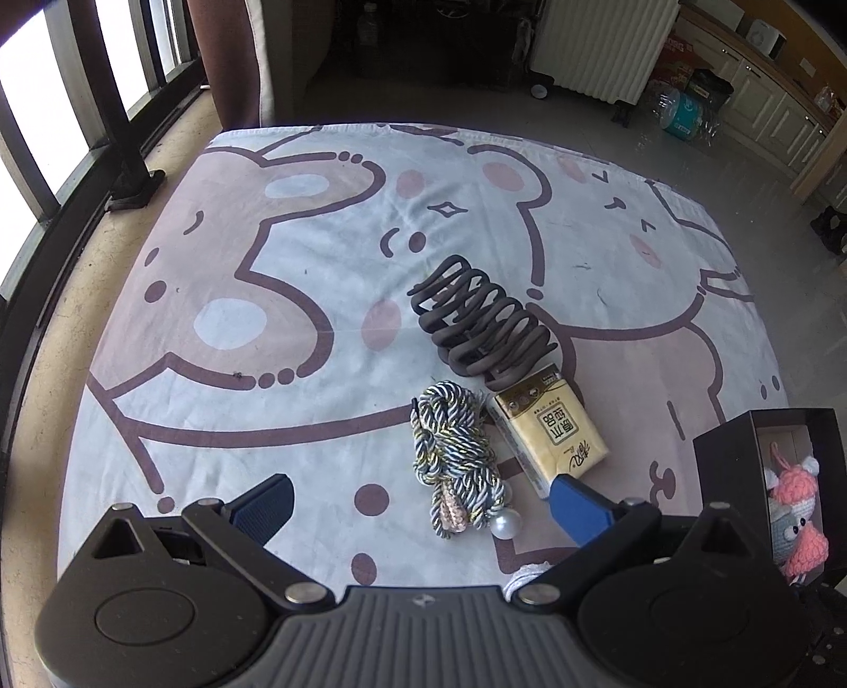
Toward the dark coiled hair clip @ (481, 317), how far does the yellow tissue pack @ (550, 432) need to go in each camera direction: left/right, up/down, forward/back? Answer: Left 4.2 centimetres, up 7.4 centimetres, forward 1.6 centimetres.
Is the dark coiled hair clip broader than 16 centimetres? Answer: No.
